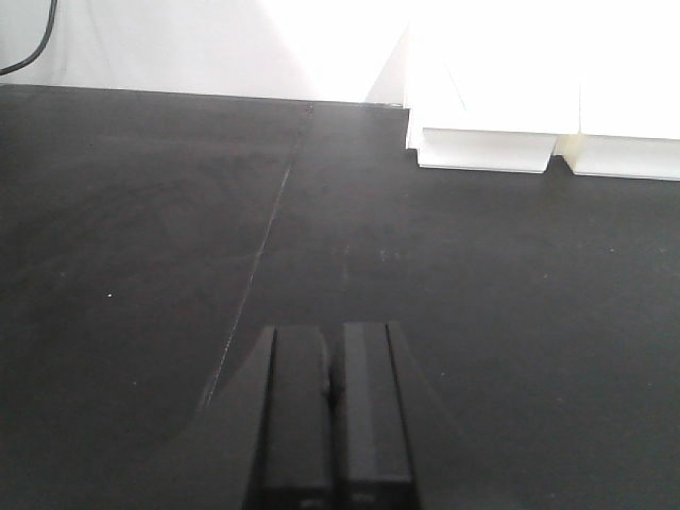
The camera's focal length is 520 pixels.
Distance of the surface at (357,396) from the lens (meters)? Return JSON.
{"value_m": 0.087}
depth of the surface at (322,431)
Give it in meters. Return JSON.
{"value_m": 0.081}
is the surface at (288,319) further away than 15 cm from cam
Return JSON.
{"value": true}
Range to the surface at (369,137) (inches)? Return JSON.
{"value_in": 24.3}
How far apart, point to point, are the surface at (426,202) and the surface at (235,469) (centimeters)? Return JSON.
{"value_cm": 43.6}
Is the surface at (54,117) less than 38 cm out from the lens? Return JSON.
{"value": false}
